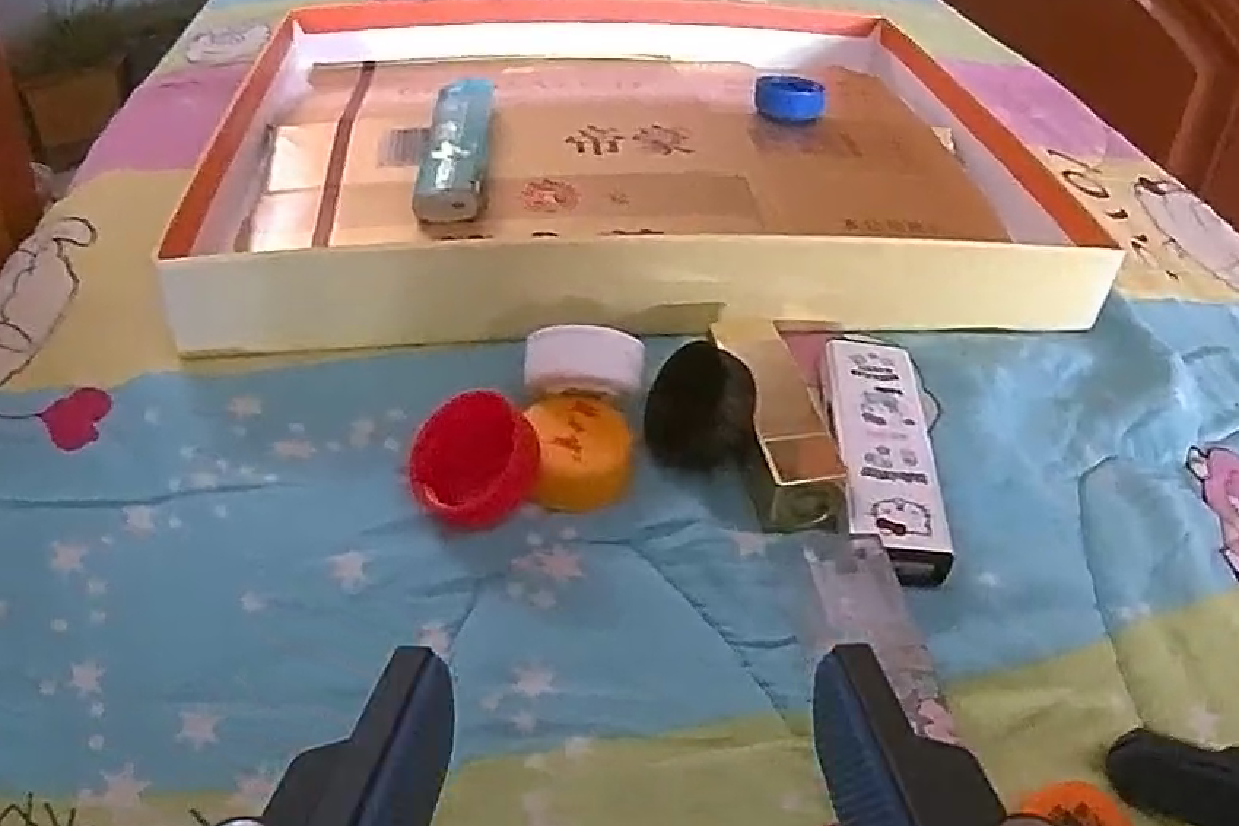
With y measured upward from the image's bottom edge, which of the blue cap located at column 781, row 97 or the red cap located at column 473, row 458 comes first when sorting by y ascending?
The red cap

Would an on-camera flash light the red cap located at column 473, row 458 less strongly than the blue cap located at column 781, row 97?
No

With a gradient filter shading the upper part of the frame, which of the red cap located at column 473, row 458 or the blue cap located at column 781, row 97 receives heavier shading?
The blue cap

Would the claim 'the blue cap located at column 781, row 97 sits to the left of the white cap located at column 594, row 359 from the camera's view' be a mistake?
Yes

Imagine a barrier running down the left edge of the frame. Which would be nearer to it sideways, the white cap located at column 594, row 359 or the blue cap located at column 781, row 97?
The white cap

